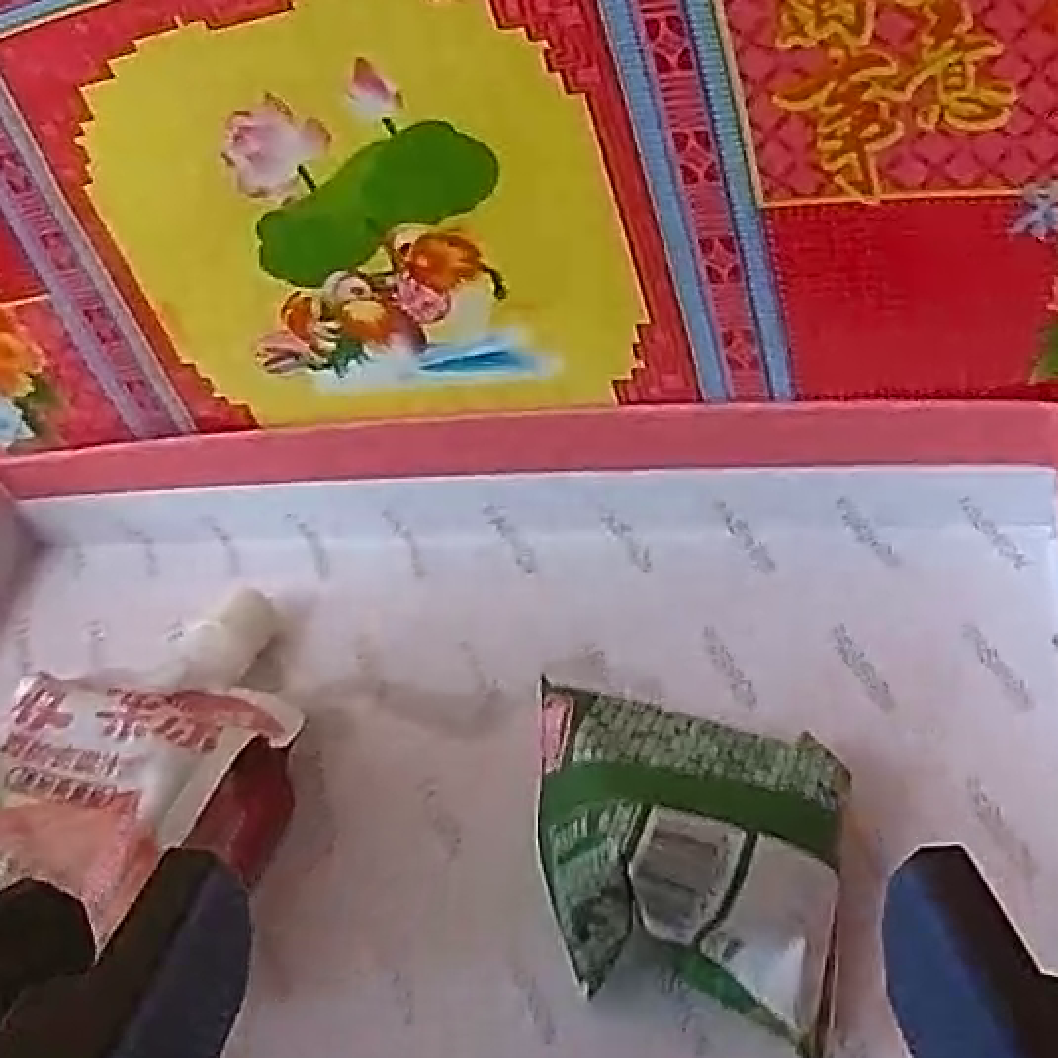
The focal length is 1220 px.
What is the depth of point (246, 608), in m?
0.269
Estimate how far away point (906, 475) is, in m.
0.240
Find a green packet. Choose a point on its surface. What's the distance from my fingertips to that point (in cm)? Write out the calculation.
Where the fingertips would meet: at (584, 884), depth ≈ 12.9 cm
Green packet: at (685, 835), depth ≈ 17.8 cm
Forward = object depth − fingertip depth = 17.8 − 12.9 = 4.9 cm
Right of the fingertips ≈ 1.5 cm
Down from the fingertips ≈ 0.6 cm
Distance = √(forward² + right² + down²) = √(4.9² + 1.5² + 0.6²) = 5.2 cm
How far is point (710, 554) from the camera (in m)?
0.258
